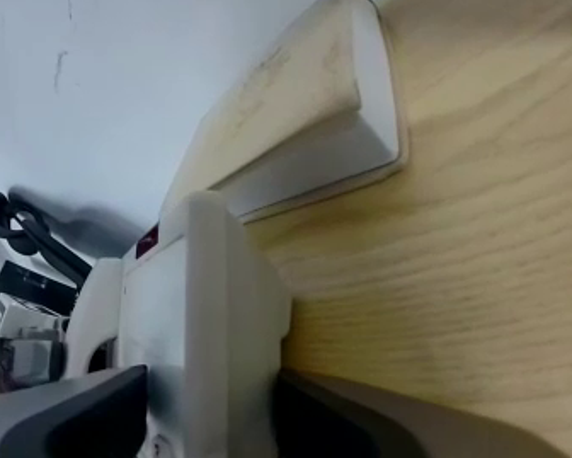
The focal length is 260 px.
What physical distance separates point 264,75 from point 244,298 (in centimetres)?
15.9

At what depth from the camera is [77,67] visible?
235mm

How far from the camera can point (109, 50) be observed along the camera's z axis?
0.226m

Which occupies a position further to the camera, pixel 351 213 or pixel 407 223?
pixel 351 213

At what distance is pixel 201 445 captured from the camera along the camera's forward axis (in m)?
0.058

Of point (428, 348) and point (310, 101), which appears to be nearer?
point (428, 348)

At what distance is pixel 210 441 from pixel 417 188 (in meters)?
0.121

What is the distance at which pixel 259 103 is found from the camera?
0.500 ft

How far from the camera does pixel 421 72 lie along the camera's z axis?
12.9 centimetres

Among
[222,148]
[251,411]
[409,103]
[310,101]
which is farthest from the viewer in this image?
[222,148]

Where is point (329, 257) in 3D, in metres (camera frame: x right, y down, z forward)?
(0.021, 0.014, 0.128)

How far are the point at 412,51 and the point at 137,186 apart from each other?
489mm

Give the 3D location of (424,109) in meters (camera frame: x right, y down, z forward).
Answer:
(0.070, -0.058, 0.121)

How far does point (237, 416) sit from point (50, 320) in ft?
0.790

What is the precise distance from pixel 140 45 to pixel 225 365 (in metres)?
0.329

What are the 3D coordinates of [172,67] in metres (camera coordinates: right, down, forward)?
(-0.121, -0.194, 0.256)

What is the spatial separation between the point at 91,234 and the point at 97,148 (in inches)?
18.06

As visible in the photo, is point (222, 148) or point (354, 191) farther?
point (222, 148)

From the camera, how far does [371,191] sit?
12.5 cm

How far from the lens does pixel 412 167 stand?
0.376 ft

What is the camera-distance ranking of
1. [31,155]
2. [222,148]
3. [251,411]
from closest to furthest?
[251,411]
[222,148]
[31,155]

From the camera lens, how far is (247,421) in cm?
7.1

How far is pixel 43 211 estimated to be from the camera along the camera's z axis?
57.0cm
